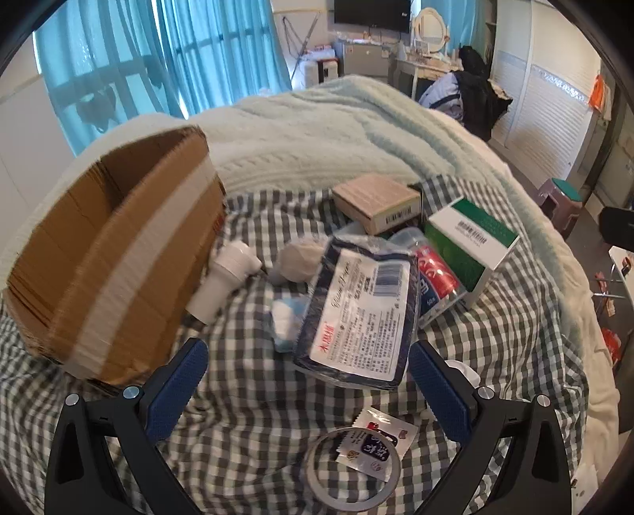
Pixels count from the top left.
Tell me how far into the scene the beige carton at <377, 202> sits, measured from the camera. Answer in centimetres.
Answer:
25.0 centimetres
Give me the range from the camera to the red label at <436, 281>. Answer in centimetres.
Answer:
19.2 centimetres
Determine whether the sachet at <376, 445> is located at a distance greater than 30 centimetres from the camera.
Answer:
no
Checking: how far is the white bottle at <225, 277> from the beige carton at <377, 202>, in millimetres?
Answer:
181 millimetres
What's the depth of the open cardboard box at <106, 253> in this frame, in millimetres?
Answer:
132 millimetres
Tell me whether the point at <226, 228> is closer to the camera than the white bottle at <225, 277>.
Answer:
no
